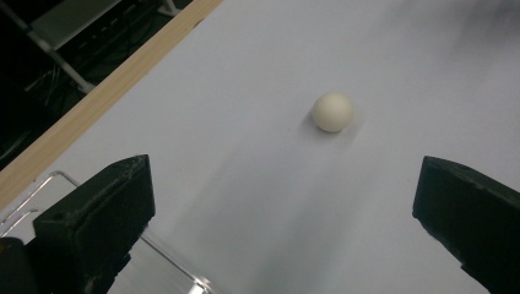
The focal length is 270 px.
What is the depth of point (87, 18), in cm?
144.6
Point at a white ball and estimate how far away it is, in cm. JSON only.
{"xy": [332, 110], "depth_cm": 25.8}
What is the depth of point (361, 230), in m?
0.231
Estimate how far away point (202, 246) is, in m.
0.249
